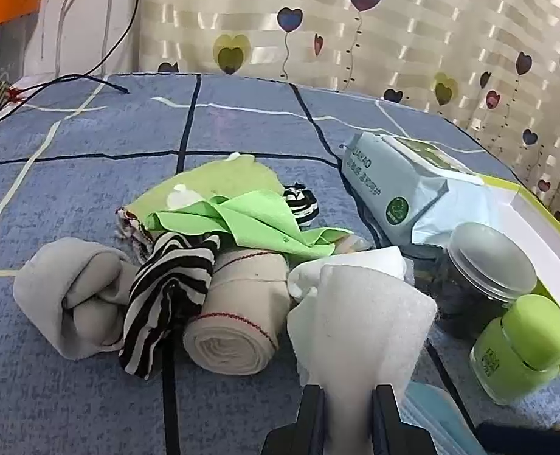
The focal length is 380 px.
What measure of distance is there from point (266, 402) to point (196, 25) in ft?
2.038

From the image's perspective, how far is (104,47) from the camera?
62.4 centimetres

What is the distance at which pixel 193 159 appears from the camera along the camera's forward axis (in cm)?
35.1

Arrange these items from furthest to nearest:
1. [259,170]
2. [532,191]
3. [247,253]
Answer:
[532,191] > [259,170] > [247,253]

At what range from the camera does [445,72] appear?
0.738 meters

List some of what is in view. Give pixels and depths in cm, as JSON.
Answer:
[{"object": "blue checked bed cover", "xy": [41, 411], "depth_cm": 14.3}, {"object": "white foam sheet", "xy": [360, 332], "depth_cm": 11.6}, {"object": "beige bandage roll", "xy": [240, 325], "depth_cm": 16.1}, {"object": "grey sock", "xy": [72, 294], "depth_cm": 15.8}, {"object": "wipes pack", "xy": [395, 185], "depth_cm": 30.4}, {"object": "striped cloth", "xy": [166, 294], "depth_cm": 15.3}]

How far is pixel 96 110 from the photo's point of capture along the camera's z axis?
0.426 metres

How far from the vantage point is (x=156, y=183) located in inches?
12.29

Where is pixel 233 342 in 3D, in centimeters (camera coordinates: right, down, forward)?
(-2.2, 5.2, 16.5)

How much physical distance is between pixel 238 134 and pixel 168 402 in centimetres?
31.7

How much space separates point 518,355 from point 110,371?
227 mm

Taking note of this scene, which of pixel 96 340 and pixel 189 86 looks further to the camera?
pixel 189 86

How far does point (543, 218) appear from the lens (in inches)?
15.61

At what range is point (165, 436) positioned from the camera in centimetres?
14.9

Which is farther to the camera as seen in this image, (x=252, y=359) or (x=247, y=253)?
(x=247, y=253)

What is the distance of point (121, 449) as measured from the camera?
139 millimetres

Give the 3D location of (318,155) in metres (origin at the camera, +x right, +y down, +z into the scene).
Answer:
(0.041, -0.080, 0.406)

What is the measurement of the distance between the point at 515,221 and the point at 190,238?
1.364 ft
